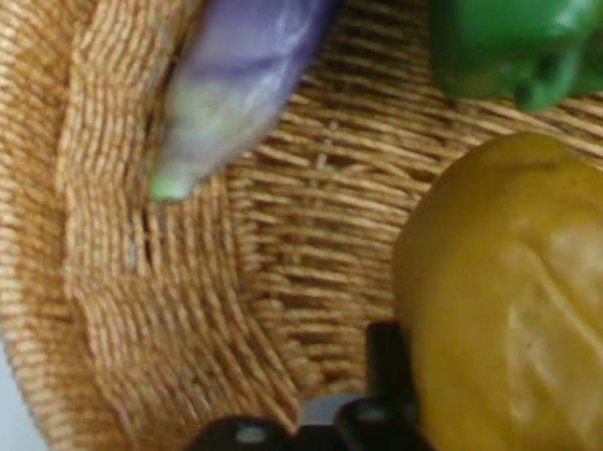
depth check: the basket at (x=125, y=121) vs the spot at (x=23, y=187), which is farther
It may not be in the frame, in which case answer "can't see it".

The basket at (x=125, y=121)

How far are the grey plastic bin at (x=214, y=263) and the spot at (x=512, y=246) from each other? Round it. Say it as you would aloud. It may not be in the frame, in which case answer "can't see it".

can't see it

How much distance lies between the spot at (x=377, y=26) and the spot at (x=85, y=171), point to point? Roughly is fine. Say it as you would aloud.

Ninety millimetres

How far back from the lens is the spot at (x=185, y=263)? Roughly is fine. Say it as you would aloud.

Two hundred seventy-seven millimetres

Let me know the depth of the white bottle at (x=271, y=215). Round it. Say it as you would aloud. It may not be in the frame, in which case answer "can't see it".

can't see it

